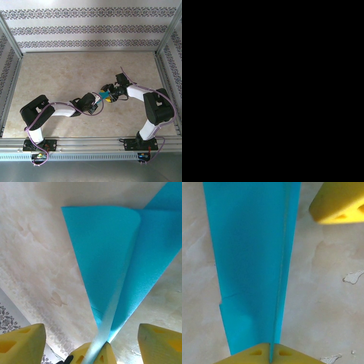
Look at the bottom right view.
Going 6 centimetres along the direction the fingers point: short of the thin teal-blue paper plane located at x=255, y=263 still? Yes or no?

No.

